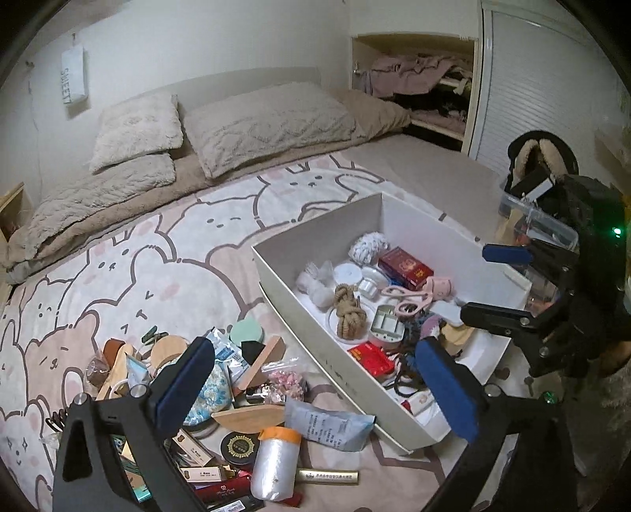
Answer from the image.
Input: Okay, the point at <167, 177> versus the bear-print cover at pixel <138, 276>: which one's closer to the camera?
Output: bear-print cover at pixel <138, 276>
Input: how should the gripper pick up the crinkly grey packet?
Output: Pinch it gently, avoid puncturing it.
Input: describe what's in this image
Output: Black and blue grippers are over a bed with a cartoon-print cover, where a pile of small items lies beside an open white box of assorted objects.
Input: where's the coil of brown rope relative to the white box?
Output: The brown rope bundle is inside the white box, among other small items.
